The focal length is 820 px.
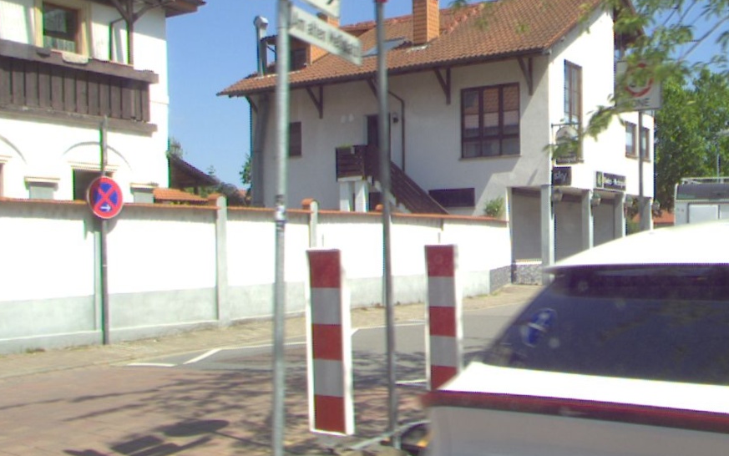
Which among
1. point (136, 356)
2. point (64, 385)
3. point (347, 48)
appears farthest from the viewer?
point (136, 356)

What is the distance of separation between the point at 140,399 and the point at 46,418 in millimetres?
953

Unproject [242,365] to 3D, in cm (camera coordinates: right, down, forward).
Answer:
(-144, 163, 1040)

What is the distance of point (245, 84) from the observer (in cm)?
3178

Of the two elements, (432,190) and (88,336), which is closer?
(88,336)

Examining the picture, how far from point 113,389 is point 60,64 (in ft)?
26.6

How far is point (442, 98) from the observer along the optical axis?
27237mm

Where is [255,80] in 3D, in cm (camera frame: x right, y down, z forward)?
(-391, -530, 3197)

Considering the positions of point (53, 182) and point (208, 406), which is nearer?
point (208, 406)

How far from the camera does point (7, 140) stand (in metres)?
14.9

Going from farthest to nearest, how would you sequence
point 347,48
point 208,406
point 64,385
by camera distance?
point 64,385 > point 208,406 > point 347,48

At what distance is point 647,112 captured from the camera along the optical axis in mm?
9121

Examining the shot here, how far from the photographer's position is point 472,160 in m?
26.5

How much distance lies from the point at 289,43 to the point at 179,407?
14.2 ft

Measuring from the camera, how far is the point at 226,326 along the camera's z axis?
1472 centimetres

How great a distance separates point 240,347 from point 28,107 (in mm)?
7111

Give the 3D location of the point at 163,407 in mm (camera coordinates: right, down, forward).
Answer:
(-1787, 1567, 7809)

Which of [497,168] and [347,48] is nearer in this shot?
[347,48]

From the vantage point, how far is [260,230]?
1550 cm

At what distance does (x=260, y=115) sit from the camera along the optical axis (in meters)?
32.1

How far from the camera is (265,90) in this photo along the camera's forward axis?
1213 inches

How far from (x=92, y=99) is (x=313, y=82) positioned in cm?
1349

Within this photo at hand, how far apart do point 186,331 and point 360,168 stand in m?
14.5
